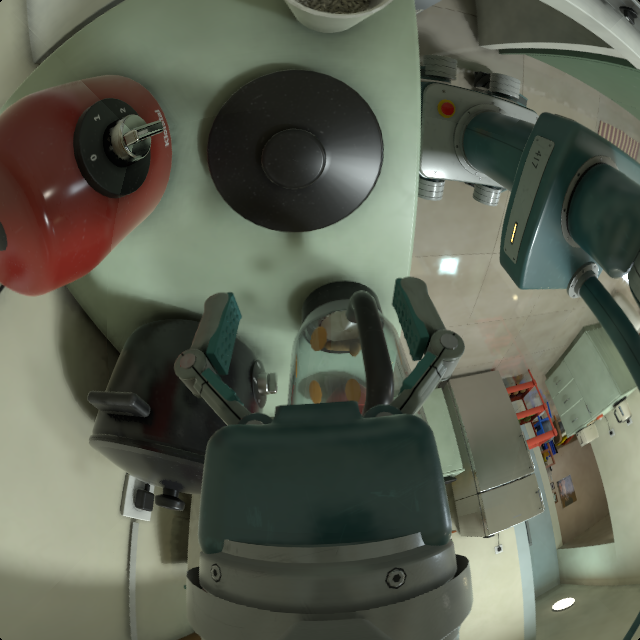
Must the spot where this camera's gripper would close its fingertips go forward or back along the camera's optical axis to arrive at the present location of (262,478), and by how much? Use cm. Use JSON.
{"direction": "back", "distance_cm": 7.0}

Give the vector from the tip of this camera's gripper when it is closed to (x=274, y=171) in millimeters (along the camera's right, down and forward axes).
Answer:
(-33, -103, 66)

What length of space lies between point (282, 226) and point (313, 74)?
137mm

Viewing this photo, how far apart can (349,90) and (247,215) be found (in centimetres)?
13.8

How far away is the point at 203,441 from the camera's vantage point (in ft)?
0.801

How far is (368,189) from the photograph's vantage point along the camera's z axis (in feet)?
0.699

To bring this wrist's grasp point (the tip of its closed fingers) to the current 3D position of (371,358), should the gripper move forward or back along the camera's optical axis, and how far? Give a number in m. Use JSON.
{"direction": "forward", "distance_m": 0.045}

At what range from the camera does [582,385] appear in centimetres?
181.4

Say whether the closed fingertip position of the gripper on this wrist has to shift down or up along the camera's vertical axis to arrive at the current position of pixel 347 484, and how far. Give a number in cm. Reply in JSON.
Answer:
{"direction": "down", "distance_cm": 4.4}

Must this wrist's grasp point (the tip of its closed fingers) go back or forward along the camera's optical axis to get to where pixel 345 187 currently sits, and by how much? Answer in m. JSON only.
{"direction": "forward", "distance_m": 0.091}

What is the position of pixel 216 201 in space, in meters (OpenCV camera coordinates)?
(-0.101, -0.116, 0.236)

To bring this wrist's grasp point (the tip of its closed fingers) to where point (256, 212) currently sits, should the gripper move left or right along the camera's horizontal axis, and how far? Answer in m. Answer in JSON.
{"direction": "left", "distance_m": 0.054}

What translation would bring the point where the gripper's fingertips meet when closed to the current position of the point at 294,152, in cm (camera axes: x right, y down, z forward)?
(-1.7, -11.4, 5.5)

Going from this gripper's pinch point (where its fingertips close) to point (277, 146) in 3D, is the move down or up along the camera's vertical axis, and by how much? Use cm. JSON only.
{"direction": "up", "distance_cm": 11.7}

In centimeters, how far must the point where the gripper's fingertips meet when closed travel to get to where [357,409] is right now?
6.5

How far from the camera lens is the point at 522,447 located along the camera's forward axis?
5.352 feet

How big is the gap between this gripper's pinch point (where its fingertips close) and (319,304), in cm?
18.4

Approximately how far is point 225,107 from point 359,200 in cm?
13.8

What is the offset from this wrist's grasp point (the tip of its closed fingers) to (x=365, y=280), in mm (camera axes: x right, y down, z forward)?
(57, -36, 199)

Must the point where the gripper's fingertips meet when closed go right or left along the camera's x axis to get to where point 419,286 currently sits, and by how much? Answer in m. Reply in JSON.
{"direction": "right", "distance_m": 0.043}
